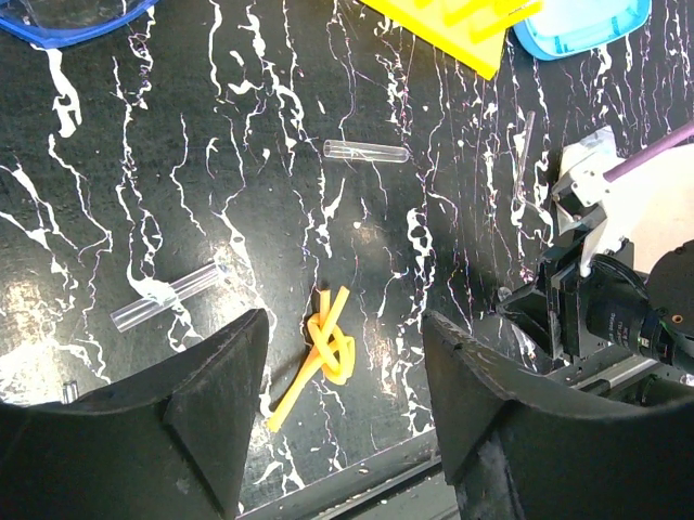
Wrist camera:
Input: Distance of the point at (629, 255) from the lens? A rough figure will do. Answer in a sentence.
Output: The point at (629, 255) appears at a camera distance of 12 inches.
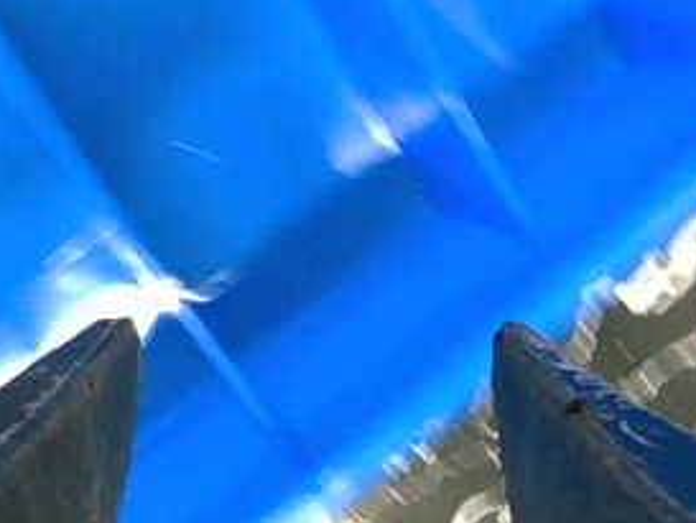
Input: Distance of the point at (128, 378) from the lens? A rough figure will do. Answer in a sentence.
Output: The point at (128, 378) appears at a camera distance of 6 inches.
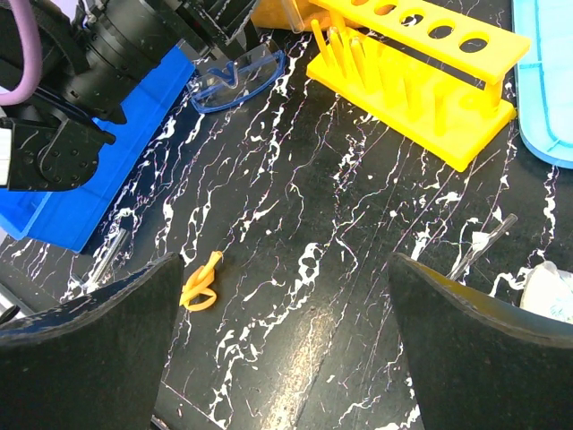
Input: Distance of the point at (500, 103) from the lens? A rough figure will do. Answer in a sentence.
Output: The point at (500, 103) appears at a camera distance of 13 inches.
